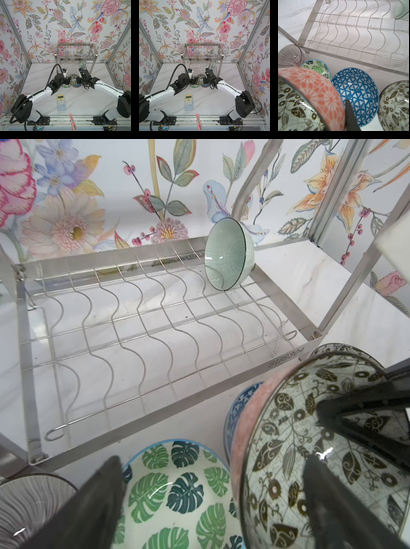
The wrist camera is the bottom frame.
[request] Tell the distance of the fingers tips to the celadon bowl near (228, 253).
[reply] Around 38.1 centimetres to the celadon bowl near (228, 253).
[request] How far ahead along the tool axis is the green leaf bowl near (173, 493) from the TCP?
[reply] Approximately 8.5 centimetres.
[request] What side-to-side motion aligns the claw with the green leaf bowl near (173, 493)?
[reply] Something like 4.1 centimetres left.
